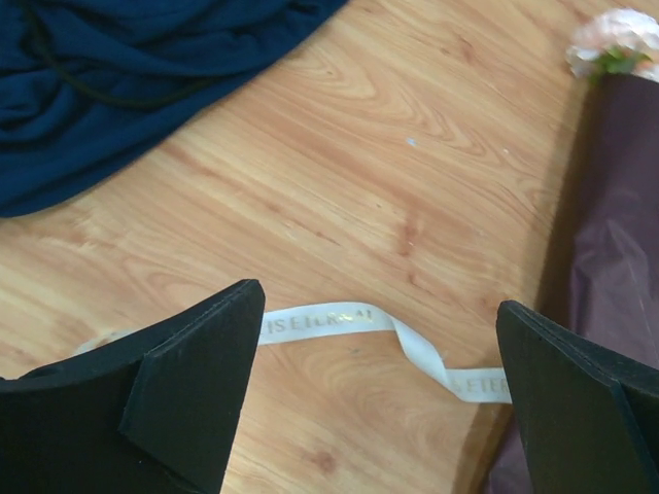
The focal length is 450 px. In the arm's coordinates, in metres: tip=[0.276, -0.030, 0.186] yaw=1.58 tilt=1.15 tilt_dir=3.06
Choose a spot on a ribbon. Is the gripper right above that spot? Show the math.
Ribbon: pixel (301, 323)
Spot straight below the gripper: (325, 341)
Offset right in the picture ≈ -0.018 m
Offset up in the picture ≈ 0.011 m
Picture right, in the arm's axes = (cos(yaw), sin(yaw)) = (cos(1.58), sin(1.58)) = (-0.009, 1.000)
Picture up, in the arm's axes = (-sin(yaw), cos(yaw)) = (-1.000, -0.009)
Move = offset right * picture right + offset up * picture up = -0.018 * (-0.009, 1.000) + 0.011 * (-1.000, -0.009) = (-0.011, -0.018) m
New position = tip + move = (0.276, -0.030) + (-0.011, -0.018) = (0.265, -0.048) m
Distance to move = sqrt((-0.011)^2 + (-0.018)^2) = 0.021 m
Lined up (within 0.02 m)? 0.021 >= 0.02, so no
